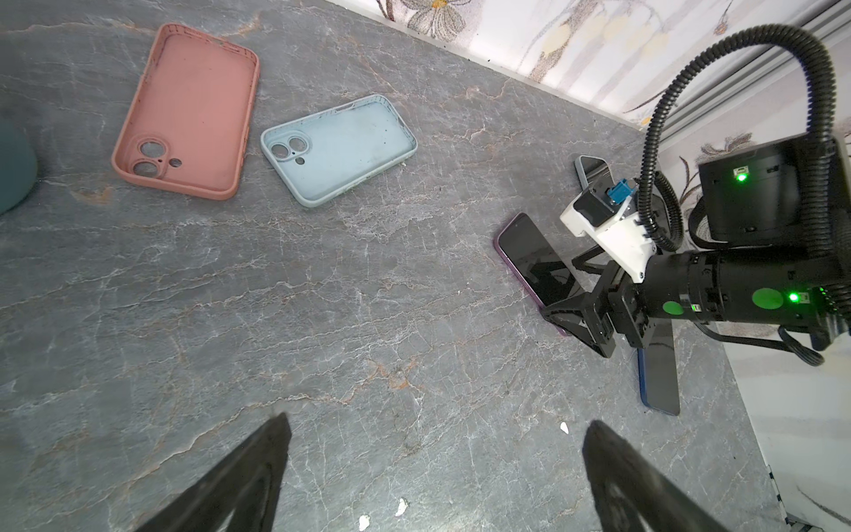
| the light blue case seen at (332, 148) width across | 8.0 cm |
| farthest of the light blue case seen at (332, 148) and the purple-edged phone | The purple-edged phone |
| the pink case seen at (193, 102) to the light blue case seen at (332, 148) straight line | 11.5 cm |
